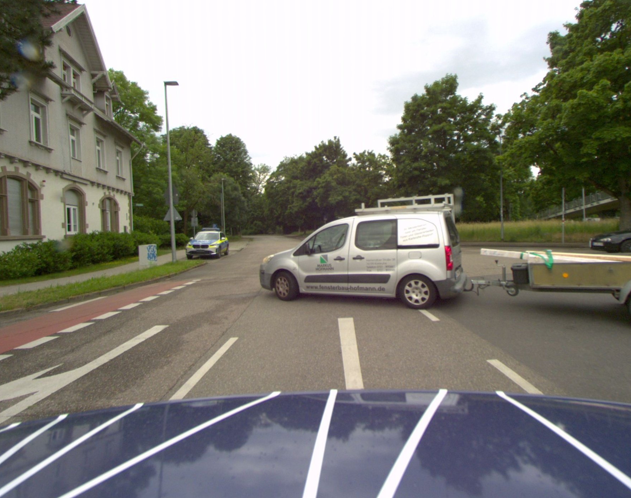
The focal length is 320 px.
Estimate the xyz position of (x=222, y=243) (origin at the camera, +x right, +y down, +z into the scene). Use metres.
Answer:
(-5.55, -0.37, 20.06)

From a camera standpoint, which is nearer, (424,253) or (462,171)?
(424,253)

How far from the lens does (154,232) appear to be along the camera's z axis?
1192 inches

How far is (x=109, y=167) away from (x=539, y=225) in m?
33.1

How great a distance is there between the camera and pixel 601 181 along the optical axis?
1737 cm

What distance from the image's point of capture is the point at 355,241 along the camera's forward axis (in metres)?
5.89

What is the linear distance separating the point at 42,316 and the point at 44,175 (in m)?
11.8

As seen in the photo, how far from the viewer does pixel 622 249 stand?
36.1 feet

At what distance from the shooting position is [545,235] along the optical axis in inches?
784

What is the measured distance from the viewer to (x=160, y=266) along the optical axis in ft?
53.9

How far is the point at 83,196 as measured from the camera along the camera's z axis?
1931cm

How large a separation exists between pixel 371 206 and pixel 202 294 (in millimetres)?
28469

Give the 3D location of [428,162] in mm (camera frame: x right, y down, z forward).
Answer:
(8041, -6081, 21947)

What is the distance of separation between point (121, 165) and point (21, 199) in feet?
36.0

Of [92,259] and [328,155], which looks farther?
[328,155]

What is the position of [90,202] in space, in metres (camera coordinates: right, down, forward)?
(-13.36, -2.86, 20.15)

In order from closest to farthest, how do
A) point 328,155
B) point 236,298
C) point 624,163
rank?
1. point 236,298
2. point 624,163
3. point 328,155

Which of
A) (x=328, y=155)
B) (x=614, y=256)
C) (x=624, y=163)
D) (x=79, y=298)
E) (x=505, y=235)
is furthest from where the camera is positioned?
(x=328, y=155)

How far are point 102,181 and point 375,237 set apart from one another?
71.0 feet

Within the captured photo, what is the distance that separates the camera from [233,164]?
60.4 m

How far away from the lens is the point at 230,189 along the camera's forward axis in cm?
5156

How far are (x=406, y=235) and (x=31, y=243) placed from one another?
1688 centimetres

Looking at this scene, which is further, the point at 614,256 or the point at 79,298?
the point at 614,256
